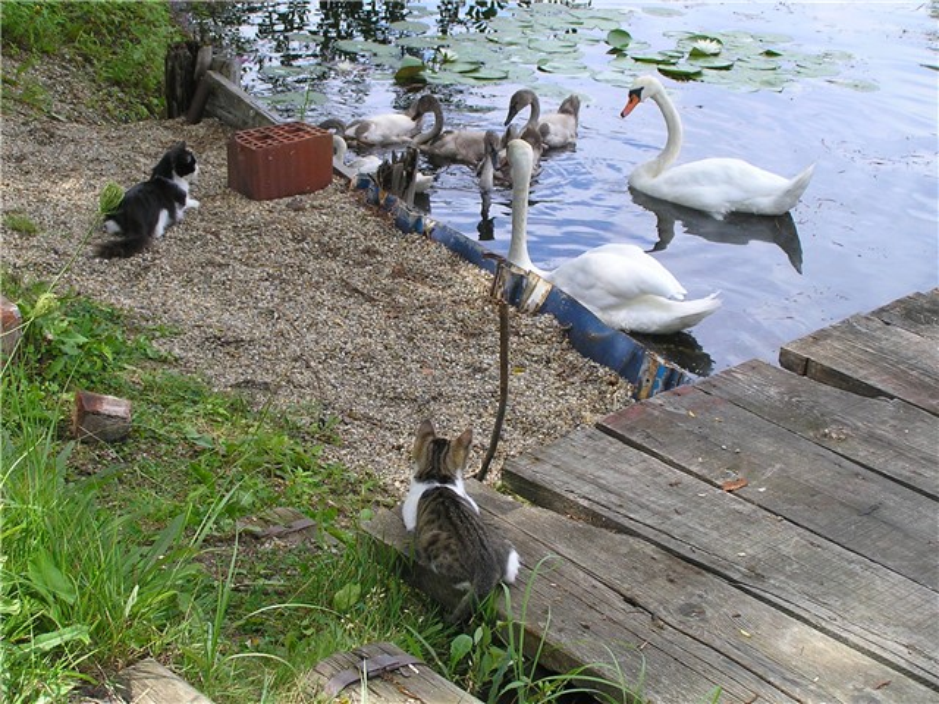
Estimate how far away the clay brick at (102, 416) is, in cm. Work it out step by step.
Edges: (73, 416), (131, 416)
True size ~ 21.1 cm
Size in the image = 131 - 73 = 58 px
Focal length ~ 1140 px
Distance = focal length * true size / size in the image = 1140 * 21.1 / 58 = 414.7 cm
